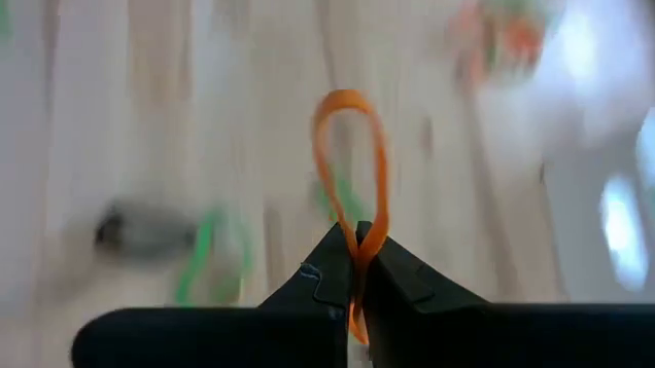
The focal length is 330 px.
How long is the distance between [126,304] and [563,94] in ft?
1.216

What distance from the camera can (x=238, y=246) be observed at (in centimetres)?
21.8

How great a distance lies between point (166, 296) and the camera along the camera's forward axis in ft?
0.673

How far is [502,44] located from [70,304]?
0.367 m

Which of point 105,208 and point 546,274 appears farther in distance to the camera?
point 546,274

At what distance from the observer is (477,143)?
264 millimetres

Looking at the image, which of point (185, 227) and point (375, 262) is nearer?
point (375, 262)

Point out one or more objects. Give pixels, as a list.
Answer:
- orange band [350,168]

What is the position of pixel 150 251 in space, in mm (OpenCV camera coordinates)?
(-110, 42, 209)

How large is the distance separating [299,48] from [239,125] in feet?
0.250

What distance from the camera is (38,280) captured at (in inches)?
7.69

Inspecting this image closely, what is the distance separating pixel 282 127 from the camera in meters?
0.239

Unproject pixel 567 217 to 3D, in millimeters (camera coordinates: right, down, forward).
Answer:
(176, 25, 244)

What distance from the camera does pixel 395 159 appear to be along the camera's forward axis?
249mm

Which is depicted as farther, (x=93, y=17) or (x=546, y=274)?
(x=546, y=274)

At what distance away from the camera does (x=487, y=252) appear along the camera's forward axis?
0.248m

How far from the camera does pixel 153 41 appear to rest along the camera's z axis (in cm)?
23.5

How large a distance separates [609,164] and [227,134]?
0.818ft
